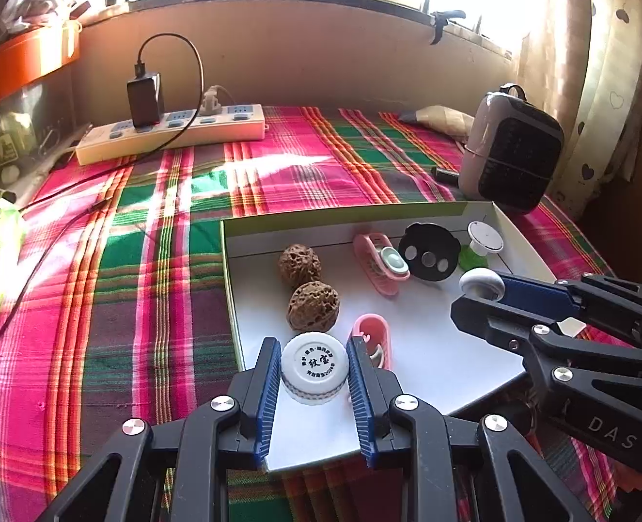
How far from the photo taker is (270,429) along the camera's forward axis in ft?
0.263

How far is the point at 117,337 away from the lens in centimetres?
14.9

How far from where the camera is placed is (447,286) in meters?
0.211

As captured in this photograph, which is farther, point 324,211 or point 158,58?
point 158,58

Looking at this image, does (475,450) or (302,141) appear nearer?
(475,450)

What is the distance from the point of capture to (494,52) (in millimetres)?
469

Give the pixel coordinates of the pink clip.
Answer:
(373,338)

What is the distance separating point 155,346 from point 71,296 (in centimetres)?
8.7

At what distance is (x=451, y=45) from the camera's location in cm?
45.2

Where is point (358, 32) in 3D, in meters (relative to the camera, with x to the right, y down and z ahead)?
(0.071, -0.412, 0.421)

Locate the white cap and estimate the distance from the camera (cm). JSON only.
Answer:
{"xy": [313, 367], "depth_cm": 10.6}

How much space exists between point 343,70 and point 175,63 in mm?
301

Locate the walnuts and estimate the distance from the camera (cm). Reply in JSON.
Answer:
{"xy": [313, 304], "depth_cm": 15.3}

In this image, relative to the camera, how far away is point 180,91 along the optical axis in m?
0.422

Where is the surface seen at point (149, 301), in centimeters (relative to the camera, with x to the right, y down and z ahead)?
(-11.1, 2.6, 17.0)

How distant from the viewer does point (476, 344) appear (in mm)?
179

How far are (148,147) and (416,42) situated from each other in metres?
0.508

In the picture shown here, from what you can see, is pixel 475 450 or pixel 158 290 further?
pixel 158 290

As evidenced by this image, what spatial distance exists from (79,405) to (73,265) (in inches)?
4.58

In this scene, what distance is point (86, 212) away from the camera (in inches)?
8.56
